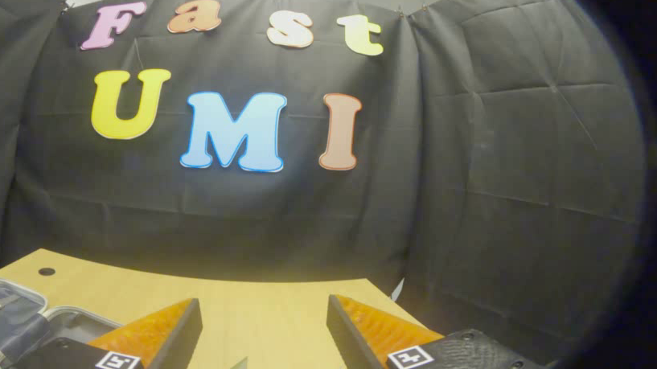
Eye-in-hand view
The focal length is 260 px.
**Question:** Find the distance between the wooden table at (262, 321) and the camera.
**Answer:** 50 centimeters

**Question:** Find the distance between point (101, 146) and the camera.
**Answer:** 61 centimeters

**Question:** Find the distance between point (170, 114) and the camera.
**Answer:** 69 centimeters

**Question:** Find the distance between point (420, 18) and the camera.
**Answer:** 93 centimeters

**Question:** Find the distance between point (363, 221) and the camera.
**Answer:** 91 centimeters

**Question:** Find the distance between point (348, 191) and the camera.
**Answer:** 89 centimeters

